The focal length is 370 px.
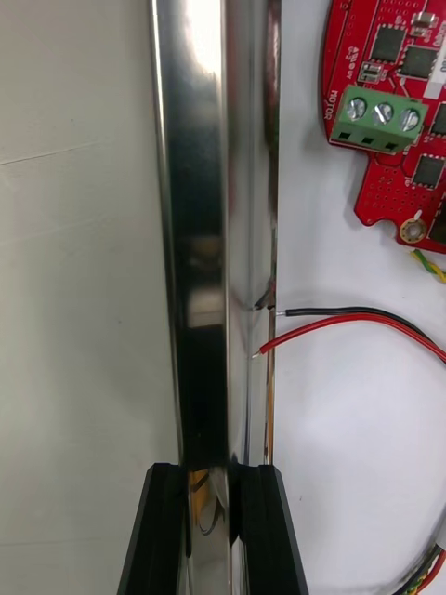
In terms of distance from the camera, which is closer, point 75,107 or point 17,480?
point 75,107

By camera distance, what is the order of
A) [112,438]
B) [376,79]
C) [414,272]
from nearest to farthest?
[376,79]
[414,272]
[112,438]

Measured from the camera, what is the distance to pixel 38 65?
0.080 meters

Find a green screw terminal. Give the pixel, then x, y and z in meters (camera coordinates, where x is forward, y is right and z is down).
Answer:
[381, 116], at (0.072, 0.033, -0.036)

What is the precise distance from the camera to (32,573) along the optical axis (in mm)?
145

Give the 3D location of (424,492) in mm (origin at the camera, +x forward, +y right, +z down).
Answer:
(125, 72, 67)

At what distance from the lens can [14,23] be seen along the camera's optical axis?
7.7 centimetres

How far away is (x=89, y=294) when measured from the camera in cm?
10.0

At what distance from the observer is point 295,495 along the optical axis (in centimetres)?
12.6

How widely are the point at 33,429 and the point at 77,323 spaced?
42 millimetres

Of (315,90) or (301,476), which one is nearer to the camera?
(315,90)

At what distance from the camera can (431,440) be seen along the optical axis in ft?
0.383

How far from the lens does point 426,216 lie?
84 millimetres

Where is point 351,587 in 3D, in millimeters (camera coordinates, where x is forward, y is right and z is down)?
(144, 54, 116)

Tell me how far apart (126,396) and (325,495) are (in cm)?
7.7

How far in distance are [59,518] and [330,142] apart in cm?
15.2

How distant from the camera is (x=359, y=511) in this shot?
0.423 ft

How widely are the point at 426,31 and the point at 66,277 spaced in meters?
0.099
